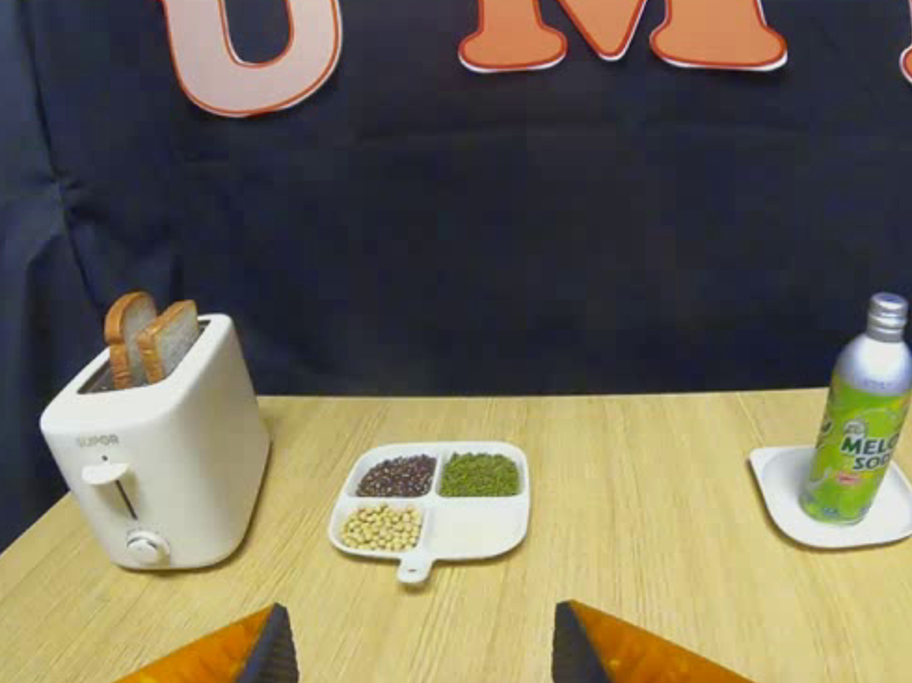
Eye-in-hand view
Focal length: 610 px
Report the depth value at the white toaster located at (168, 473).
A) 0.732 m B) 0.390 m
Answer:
B) 0.390 m
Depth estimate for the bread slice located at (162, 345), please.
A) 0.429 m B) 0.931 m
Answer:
A) 0.429 m
